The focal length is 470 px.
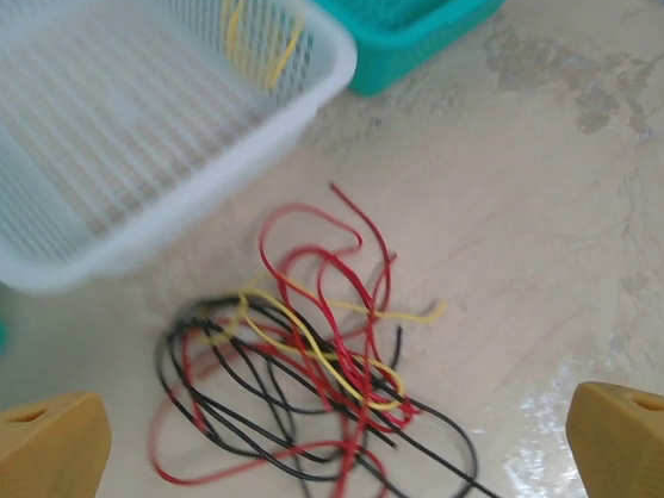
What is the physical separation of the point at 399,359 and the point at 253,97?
0.848 feet

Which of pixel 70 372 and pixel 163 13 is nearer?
pixel 70 372

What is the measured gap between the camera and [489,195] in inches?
15.71

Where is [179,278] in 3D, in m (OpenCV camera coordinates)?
(-0.117, 0.022, 0.355)

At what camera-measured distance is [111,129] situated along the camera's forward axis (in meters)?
0.40

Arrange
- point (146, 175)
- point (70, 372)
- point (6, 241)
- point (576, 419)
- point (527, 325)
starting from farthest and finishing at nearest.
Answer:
1. point (146, 175)
2. point (527, 325)
3. point (70, 372)
4. point (6, 241)
5. point (576, 419)

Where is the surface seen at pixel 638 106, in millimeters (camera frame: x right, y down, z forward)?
(300, -139, 449)

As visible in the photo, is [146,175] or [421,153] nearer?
[146,175]

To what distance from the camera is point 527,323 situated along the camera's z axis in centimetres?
35.7

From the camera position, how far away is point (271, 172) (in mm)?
396

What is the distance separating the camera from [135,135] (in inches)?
15.52

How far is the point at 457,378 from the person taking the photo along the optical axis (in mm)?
338

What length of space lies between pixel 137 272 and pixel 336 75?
0.21 m

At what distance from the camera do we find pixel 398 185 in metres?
0.40

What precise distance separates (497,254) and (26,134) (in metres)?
0.41

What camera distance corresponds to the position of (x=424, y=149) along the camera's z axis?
1.359ft

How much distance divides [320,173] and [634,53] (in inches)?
14.33

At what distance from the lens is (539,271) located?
1.228 ft

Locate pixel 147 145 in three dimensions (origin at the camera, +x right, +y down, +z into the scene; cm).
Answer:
(-15.7, -8.8, 39.1)

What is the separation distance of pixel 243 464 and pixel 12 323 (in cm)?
19.7

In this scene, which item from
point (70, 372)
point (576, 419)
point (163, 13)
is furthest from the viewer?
point (163, 13)

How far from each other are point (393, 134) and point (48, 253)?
28.9cm
